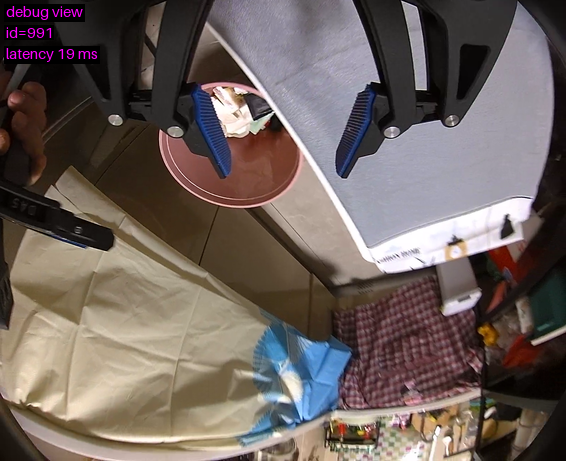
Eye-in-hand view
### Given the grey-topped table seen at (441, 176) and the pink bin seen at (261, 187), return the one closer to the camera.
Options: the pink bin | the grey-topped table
the grey-topped table

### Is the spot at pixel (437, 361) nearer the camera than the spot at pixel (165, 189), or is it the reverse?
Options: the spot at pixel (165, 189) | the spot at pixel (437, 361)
the spot at pixel (165, 189)

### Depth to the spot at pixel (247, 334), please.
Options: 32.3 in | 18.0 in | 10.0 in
18.0 in

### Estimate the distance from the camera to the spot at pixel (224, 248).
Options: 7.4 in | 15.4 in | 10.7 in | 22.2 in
22.2 in

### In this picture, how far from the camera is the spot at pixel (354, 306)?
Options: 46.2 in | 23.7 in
46.2 in

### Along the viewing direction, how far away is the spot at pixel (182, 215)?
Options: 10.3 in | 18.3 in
18.3 in

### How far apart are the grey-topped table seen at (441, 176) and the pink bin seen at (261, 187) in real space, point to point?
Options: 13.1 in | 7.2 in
13.1 in

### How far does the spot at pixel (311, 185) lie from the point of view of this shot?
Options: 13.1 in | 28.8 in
28.8 in

